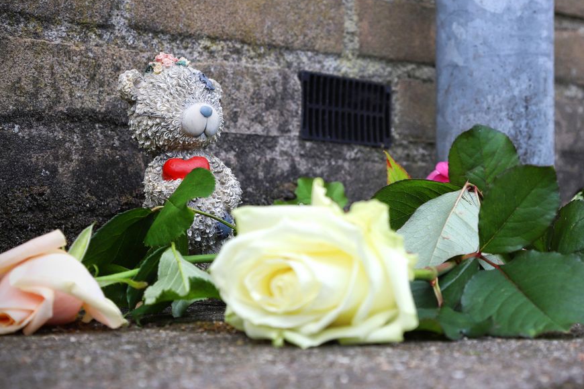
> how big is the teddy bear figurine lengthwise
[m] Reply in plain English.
The maximum extent of the teddy bear figurine is roughly 0.129m.
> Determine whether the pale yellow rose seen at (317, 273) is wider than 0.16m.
no
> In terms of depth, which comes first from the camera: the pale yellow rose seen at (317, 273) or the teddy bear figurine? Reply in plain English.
Out of the pale yellow rose seen at (317, 273) and the teddy bear figurine, closest to the camera is the pale yellow rose.
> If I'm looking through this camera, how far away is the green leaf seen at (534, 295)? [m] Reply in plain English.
The green leaf seen at (534, 295) lies at roughly 0.609m from the camera.
